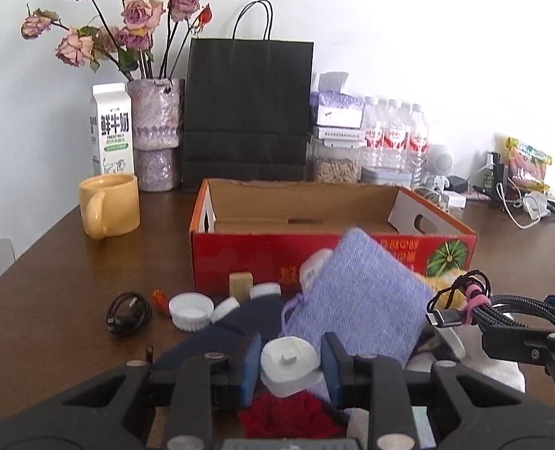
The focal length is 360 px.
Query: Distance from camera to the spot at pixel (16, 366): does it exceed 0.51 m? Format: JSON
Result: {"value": false}
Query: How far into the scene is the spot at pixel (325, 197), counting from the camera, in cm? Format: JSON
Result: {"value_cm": 57.6}
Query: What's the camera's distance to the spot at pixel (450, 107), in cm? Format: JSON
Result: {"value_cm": 83.9}
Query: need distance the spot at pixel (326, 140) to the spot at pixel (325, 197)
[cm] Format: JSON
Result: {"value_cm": 18.2}
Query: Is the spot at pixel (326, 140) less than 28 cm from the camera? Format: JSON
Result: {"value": false}
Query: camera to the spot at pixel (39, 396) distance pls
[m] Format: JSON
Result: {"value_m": 0.209}
